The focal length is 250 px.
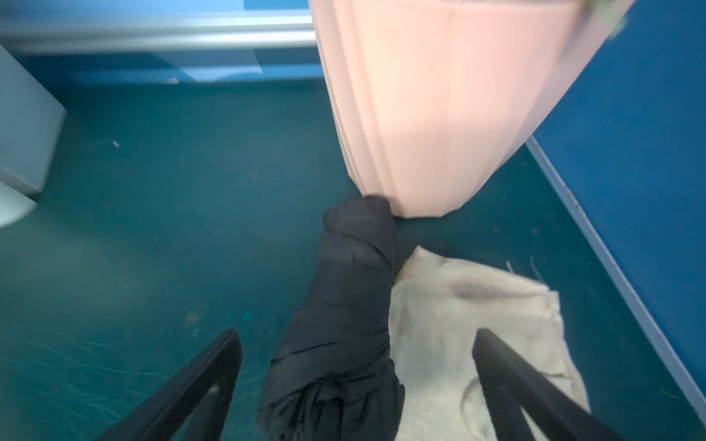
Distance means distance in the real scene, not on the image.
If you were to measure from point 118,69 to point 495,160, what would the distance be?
55.5cm

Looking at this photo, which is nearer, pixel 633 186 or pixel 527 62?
pixel 527 62

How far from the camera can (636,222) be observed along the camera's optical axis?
0.710 ft

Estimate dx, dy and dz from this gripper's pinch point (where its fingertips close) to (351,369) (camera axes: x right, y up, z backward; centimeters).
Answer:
(-0.6, -3.5, -4.9)

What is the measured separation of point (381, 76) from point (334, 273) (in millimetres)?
125

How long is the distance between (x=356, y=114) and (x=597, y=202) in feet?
0.87

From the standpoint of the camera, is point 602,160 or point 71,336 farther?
point 602,160

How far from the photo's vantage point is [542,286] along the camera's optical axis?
0.701ft

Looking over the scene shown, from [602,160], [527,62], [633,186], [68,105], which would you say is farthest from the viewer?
[68,105]

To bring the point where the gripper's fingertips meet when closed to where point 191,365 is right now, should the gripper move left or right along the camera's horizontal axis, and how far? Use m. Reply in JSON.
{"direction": "left", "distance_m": 0.053}

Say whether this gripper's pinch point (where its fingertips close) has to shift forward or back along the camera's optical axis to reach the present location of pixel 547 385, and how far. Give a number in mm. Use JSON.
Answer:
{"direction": "back", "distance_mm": 26}

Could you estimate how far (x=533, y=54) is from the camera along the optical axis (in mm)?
109

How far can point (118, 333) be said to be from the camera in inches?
7.98

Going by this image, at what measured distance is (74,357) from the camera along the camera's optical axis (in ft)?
0.63

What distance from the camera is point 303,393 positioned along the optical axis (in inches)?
5.22

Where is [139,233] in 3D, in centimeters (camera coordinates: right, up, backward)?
(-21.8, -2.2, -25.2)

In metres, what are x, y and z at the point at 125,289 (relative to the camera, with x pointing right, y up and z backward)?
(-0.203, -0.066, -0.221)

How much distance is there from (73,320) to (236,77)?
361 mm

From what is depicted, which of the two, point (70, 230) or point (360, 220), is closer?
point (360, 220)

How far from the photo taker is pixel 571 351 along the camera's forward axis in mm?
195

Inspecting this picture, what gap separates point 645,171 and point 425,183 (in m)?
0.19

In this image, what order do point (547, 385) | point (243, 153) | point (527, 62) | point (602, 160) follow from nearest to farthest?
point (547, 385), point (527, 62), point (602, 160), point (243, 153)

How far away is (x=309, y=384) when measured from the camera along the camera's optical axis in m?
0.14

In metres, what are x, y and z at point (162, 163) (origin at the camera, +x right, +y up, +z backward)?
(-0.235, 0.054, -0.306)

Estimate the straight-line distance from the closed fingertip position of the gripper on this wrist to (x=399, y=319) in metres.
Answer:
0.11

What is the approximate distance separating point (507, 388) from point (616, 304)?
0.22 meters

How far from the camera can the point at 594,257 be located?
0.780 feet
